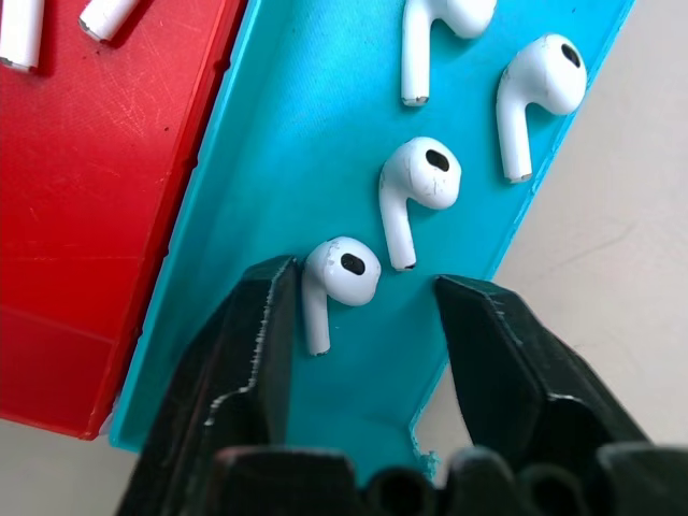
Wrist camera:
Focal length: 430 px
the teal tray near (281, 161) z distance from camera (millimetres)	96
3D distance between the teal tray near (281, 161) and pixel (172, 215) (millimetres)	28
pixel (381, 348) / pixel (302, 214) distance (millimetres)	39
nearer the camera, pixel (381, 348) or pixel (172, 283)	pixel (172, 283)
